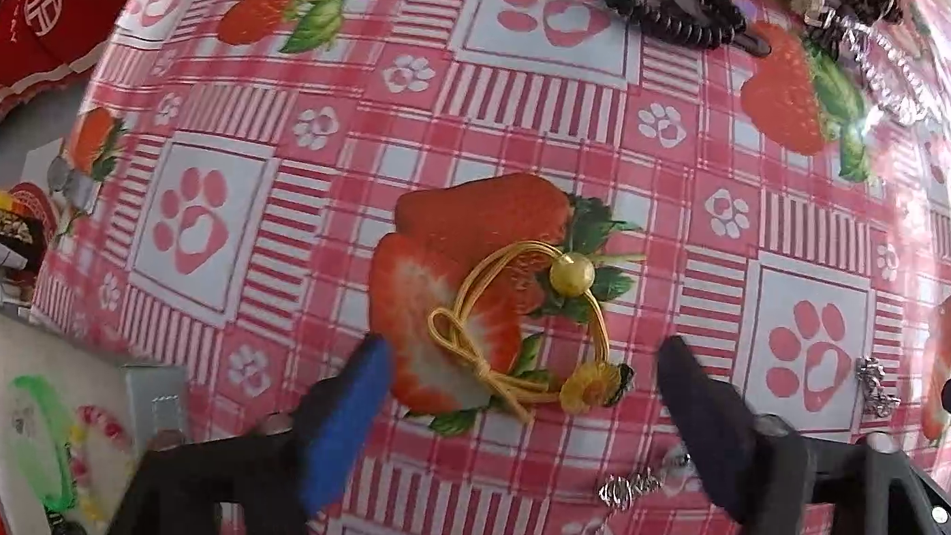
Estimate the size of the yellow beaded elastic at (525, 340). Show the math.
Physical size: about 5.1 cm
Opposite edges: (495, 252), (547, 402)
Size in pixels = sqrt((547 - 495)^2 + (402 - 252)^2) = 159 px
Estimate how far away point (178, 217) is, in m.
0.133
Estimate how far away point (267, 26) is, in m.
0.156
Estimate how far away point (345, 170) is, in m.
0.139
